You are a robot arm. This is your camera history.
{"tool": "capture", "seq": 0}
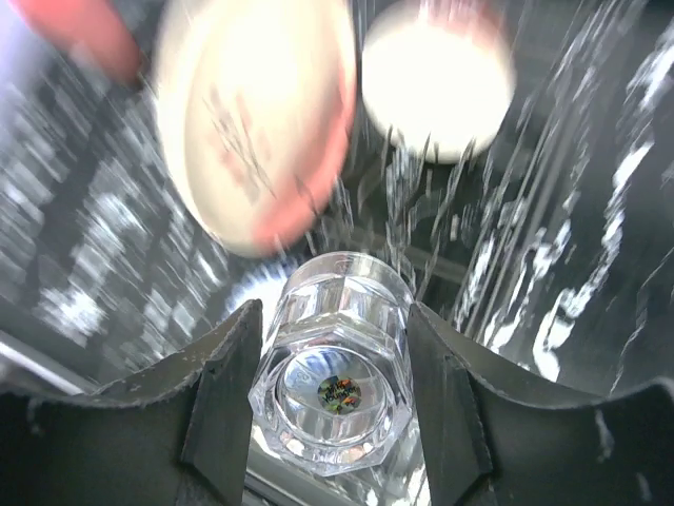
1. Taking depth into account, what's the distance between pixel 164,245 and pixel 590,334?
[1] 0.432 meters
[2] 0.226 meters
1
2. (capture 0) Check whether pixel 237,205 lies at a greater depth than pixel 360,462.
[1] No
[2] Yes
2
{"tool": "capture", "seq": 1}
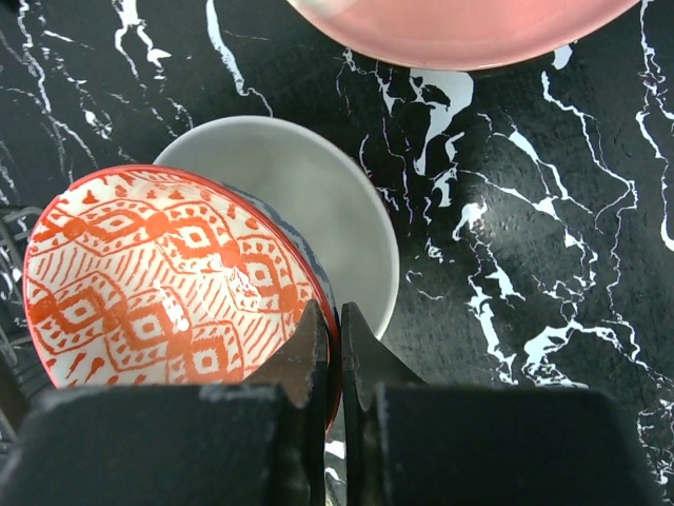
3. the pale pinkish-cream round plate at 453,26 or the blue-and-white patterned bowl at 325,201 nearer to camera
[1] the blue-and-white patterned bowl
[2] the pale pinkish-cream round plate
2
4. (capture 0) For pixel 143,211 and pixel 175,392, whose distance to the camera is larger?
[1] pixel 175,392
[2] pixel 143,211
2
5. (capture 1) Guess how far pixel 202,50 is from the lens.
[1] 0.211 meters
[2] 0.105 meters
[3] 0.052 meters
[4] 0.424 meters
1
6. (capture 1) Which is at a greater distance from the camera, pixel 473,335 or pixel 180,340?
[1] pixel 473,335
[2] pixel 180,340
1
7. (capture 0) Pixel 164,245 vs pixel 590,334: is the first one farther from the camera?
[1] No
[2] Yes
2
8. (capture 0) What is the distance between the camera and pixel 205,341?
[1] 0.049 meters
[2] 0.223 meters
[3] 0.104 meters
3
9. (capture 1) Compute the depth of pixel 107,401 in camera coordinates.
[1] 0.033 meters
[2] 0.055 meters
1
